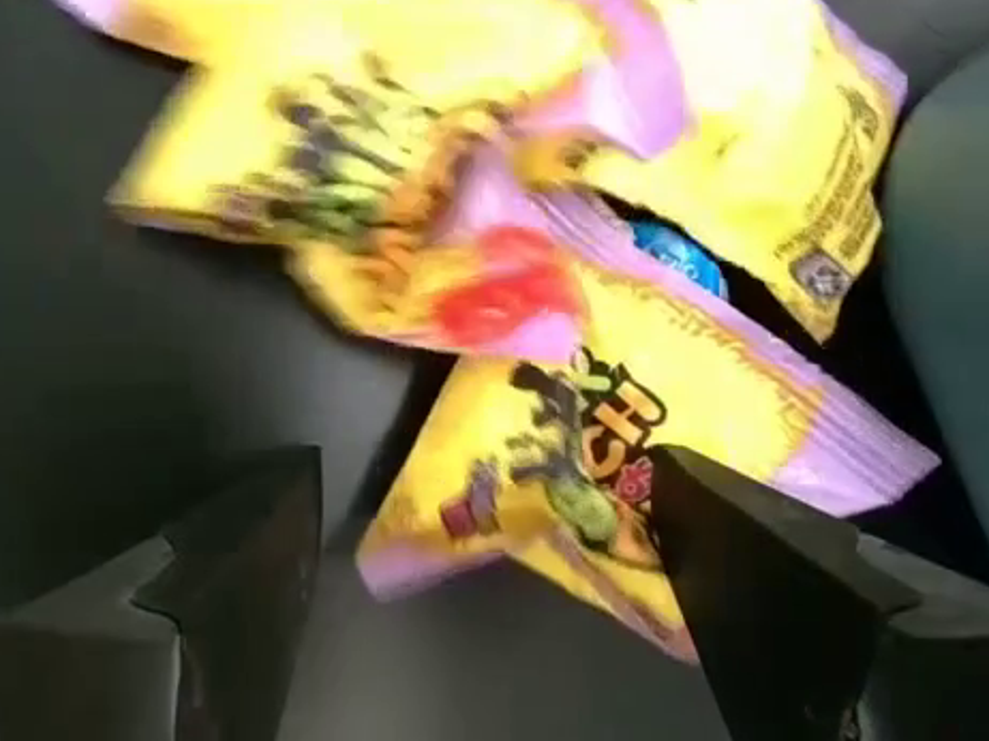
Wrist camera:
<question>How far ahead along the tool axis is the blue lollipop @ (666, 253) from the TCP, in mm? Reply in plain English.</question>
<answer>Projected onto the approach axis, the distance from the fingertips to the blue lollipop @ (666, 253) comes to 20 mm.</answer>
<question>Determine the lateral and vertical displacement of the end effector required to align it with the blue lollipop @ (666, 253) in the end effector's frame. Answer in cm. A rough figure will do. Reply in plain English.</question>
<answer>The sideways and vertical offset from the gripper's axis to the blue lollipop @ (666, 253) is 3 cm right and 3 cm up.</answer>
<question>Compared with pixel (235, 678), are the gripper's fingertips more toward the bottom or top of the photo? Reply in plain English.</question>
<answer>The gripper's fingertips are closer to the top edge than pixel (235, 678).</answer>
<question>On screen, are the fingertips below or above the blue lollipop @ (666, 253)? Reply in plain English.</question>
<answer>The fingertips appear below the blue lollipop @ (666, 253) in the image.</answer>
